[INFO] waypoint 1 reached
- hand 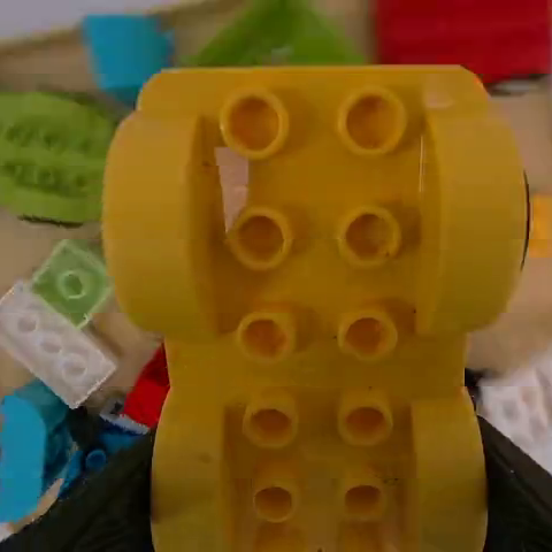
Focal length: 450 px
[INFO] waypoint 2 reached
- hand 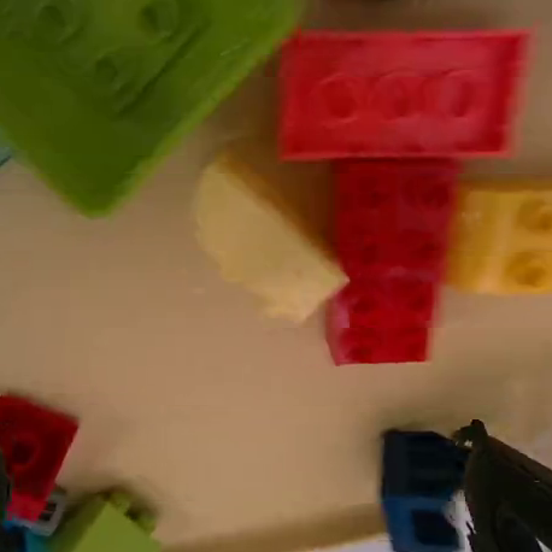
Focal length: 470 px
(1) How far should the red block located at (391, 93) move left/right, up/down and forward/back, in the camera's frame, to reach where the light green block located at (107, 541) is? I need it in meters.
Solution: left: 0.092, down: 0.152 and forward: 0.062
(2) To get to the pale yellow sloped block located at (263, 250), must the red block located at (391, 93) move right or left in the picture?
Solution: left
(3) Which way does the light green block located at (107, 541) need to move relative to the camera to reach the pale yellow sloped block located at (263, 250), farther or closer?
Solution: closer
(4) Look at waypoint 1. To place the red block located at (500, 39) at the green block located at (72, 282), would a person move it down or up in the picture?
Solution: down
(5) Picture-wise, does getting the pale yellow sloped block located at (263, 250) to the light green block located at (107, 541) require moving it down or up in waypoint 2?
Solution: down
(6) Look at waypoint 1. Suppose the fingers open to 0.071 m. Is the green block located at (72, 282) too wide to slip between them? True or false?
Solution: False
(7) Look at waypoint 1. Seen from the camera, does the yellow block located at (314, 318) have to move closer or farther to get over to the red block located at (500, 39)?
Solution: farther
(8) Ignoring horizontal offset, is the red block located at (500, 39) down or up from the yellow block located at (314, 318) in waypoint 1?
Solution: up
